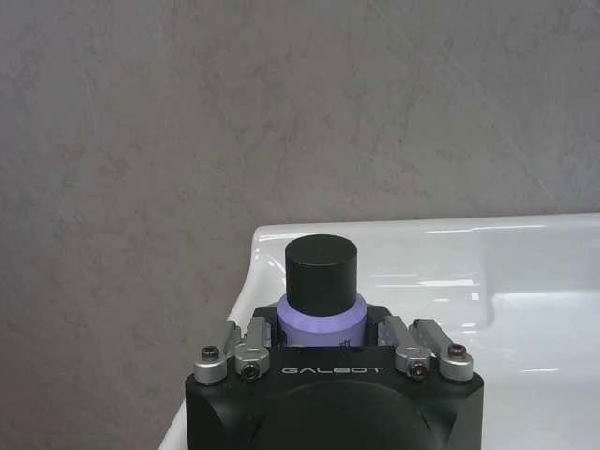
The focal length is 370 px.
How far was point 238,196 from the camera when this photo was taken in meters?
0.374

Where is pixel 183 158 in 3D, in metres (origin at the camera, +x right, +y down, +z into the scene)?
(-0.118, -0.072, 0.366)

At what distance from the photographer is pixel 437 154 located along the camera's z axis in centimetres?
33.4

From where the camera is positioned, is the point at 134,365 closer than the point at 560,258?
No

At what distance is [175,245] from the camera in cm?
40.6

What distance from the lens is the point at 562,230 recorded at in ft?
1.052

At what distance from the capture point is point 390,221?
1.164 ft

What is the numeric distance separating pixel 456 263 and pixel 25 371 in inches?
23.10

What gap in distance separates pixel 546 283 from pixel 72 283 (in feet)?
1.686

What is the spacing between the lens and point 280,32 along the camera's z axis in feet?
1.023

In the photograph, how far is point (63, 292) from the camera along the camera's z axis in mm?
453

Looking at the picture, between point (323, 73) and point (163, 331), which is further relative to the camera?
point (163, 331)

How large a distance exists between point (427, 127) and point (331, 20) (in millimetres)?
123

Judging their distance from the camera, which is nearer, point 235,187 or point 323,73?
point 323,73

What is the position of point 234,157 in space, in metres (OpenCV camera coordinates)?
(-0.065, -0.072, 0.359)

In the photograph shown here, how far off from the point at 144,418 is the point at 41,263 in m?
0.262

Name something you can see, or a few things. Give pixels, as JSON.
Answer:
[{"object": "pale lilac bottle", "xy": [319, 320]}]

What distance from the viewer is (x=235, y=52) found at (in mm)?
322
